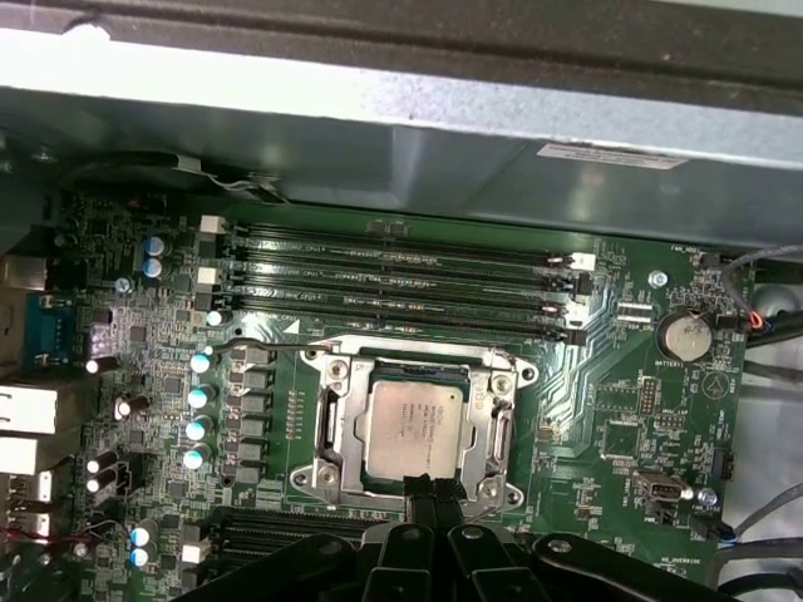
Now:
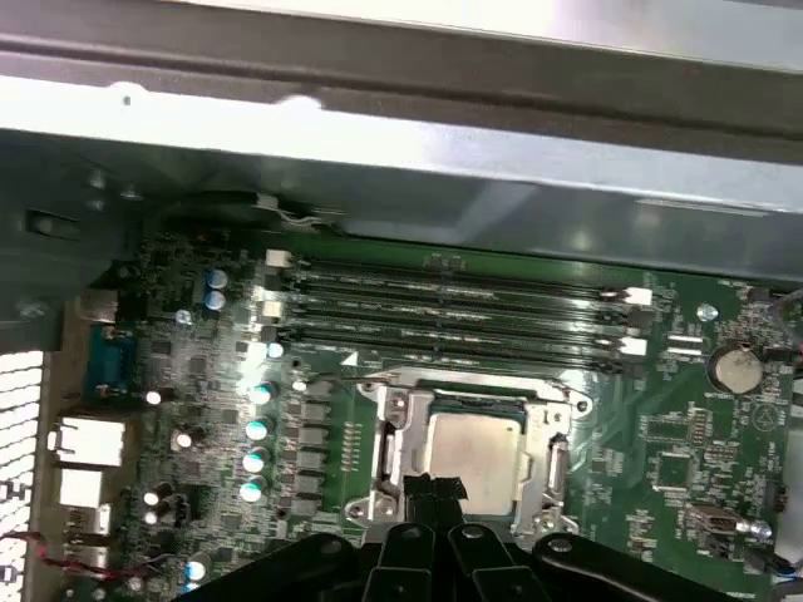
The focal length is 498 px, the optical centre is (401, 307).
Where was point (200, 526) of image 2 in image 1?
[145, 493]
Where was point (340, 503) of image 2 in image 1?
[284, 471]
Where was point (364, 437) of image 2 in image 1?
[307, 405]
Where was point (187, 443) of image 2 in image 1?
[126, 411]
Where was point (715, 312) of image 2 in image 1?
[666, 279]
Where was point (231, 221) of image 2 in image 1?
[166, 187]
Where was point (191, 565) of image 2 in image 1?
[136, 531]
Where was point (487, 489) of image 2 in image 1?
[429, 457]
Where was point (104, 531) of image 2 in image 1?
[47, 498]
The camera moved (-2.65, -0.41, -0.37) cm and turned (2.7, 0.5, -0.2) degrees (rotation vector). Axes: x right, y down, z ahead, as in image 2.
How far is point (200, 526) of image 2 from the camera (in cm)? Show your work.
Match in image 1: (145, 493)
Lens distortion: small
Corrected for the turn = (145, 493) rotated by (-2.7, -0.5, 0.2) degrees = (134, 520)
Shift in x = 134 - 200 = -66 px
Pixels from centre = 134 - 401 = -267 px
Depth = (focal length * move right - pixels from centre * move ahead) / shift = (498 * (-2.65) - (-267) * (-0.37)) / (-66) = (-1319.7 - 98.79) / (-66) = -1418.49 / (-66) = 21.5 cm
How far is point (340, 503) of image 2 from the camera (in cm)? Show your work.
Match in image 1: (284, 471)
Lens distortion: small
Corrected for the turn = (284, 471) rotated by (-2.7, -0.5, 0.2) degrees = (277, 497)
Shift in x = 277 - 340 = -63 px
Pixels from centre = 277 - 401 = -124 px
Depth = (focal length * move right - pixels from centre * move ahead) / shift = (498 * (-2.65) - (-124) * (-0.37)) / (-63) = (-1319.7 - 45.88) / (-63) = -1365.58 / (-63) = 21.7 cm
